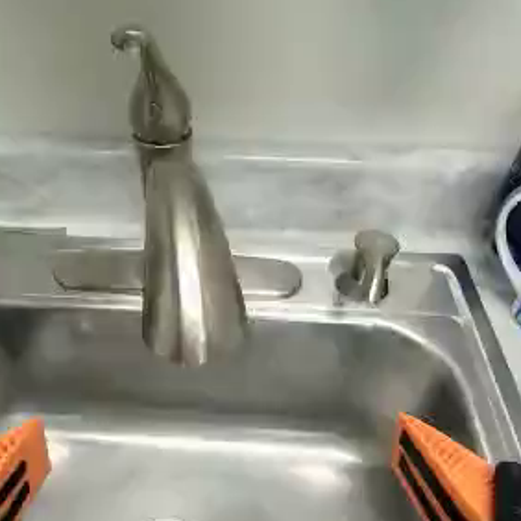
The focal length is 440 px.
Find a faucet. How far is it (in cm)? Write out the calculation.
Pixel: (193, 303)
Endpoints: (167, 66), (198, 364)
Size in the image = sqrt((198 - 167)^2 + (364 - 66)^2) = 300 px
Real size ≈ 21.0 cm
Depth = focal length * real size / size in the image = 440 * 21.0 / 300 = 30.8 cm
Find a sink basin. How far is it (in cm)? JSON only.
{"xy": [239, 466], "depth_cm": 54.7}
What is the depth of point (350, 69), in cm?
39.8
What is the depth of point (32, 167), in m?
0.471
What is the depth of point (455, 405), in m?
0.392
